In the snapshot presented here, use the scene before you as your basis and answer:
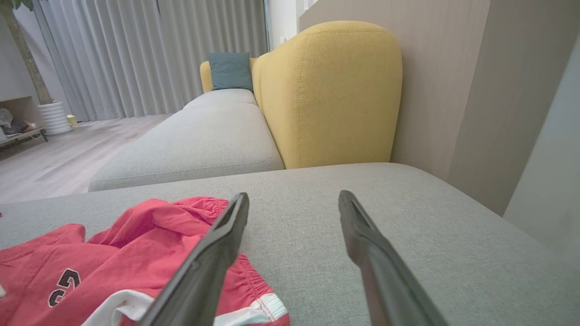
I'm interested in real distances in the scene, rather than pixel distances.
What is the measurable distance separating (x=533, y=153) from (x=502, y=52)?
25.3 cm

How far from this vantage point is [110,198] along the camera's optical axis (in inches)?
15.93

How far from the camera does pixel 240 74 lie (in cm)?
255.6

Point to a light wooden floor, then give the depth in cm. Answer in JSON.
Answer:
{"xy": [54, 163], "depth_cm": 172.8}

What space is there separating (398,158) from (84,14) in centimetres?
425.1

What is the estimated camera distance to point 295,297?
21.9 cm

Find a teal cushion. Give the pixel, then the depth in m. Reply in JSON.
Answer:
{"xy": [229, 70], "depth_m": 2.524}

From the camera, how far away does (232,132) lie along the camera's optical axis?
2.747 feet

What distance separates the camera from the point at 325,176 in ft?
1.49

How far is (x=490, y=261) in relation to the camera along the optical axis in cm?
24.1

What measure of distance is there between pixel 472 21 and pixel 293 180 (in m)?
0.45

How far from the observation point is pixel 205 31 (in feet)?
10.22

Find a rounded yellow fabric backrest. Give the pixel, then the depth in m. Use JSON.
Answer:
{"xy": [330, 90], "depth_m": 0.542}

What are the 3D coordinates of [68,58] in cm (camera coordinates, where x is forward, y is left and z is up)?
(291.1, 306.1, 169.8)

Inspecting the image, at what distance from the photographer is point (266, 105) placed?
46.38 inches

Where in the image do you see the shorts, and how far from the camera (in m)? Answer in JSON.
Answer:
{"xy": [136, 235], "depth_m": 0.238}

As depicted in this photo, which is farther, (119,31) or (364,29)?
(119,31)

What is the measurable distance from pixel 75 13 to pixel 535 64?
176.30 inches

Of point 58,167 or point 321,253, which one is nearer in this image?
point 321,253

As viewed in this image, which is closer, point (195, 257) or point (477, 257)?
point (195, 257)

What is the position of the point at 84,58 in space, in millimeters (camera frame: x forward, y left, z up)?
(2954, 2850, 1706)
